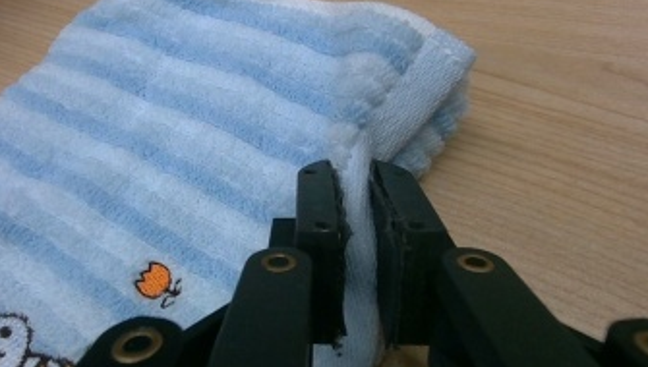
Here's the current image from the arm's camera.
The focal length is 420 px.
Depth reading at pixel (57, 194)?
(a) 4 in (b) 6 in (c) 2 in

(a)

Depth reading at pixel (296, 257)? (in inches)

3 in

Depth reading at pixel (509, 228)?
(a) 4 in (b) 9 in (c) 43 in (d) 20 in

(a)

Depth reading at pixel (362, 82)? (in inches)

4 in

